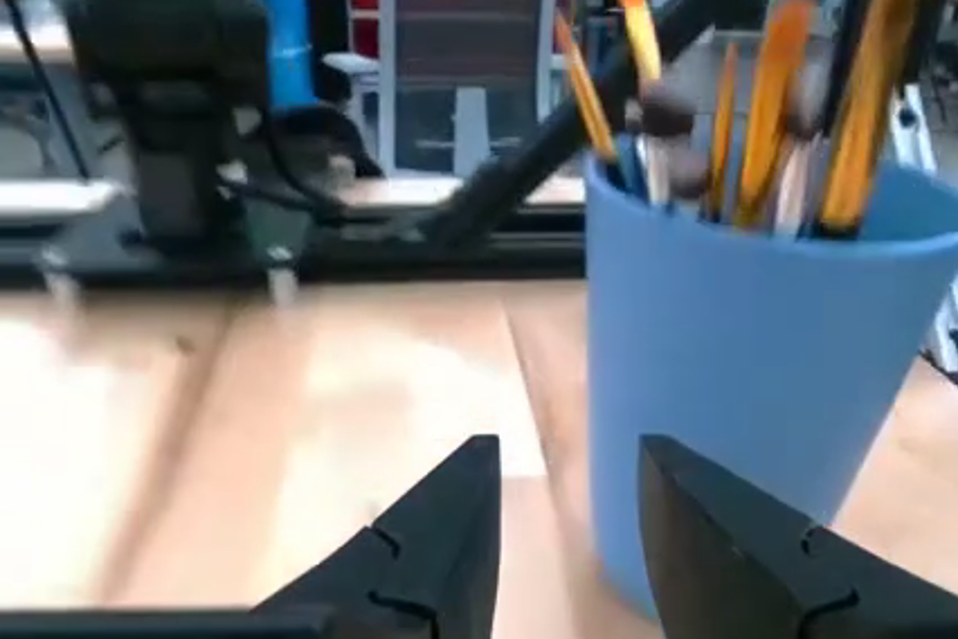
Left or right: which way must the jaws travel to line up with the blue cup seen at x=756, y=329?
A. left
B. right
B.

